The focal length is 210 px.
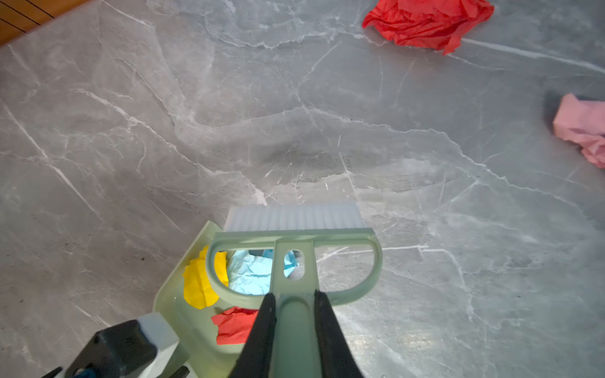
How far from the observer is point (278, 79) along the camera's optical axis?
25.0 centimetres

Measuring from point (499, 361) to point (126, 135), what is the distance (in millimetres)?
471

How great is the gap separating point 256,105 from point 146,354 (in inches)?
8.94

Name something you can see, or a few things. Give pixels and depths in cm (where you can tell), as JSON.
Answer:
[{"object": "pink wad", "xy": [582, 128]}, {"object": "red wad", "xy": [425, 23], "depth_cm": 20.7}, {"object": "brush", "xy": [295, 235], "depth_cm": 11.1}]

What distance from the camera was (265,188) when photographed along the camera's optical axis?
243mm

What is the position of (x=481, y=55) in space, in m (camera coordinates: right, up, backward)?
(0.180, 0.115, -0.205)

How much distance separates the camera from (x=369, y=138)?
0.726ft

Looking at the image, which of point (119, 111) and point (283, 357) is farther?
point (119, 111)

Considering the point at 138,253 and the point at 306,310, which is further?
the point at 138,253

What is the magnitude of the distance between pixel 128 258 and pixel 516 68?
47.1 cm

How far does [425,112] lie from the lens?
0.693ft

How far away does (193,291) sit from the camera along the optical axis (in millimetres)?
223

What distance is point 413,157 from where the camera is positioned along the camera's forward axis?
8.28 inches

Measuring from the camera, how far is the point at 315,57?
0.242 meters

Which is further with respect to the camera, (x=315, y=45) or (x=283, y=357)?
(x=315, y=45)

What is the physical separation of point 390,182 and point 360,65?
0.400 ft

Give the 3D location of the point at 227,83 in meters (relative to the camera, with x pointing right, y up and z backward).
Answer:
(-0.085, 0.116, -0.266)

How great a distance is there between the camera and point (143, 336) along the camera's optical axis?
0.456 ft
